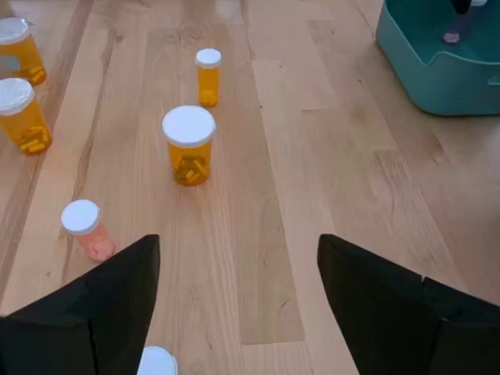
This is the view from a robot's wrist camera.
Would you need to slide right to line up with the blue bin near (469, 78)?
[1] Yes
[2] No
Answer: [1] Yes
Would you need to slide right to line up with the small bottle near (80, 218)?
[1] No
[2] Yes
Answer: [1] No
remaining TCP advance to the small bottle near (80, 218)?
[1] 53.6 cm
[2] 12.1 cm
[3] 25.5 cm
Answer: [2] 12.1 cm
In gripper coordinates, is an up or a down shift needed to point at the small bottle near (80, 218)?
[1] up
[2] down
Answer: [2] down
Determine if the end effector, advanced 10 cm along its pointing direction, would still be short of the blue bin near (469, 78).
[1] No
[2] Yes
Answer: [2] Yes
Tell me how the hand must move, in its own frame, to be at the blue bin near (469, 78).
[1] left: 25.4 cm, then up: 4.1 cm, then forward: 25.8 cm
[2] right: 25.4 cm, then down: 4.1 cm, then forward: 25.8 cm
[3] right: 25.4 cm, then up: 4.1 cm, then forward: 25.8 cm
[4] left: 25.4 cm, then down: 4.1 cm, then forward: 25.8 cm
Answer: [3] right: 25.4 cm, then up: 4.1 cm, then forward: 25.8 cm
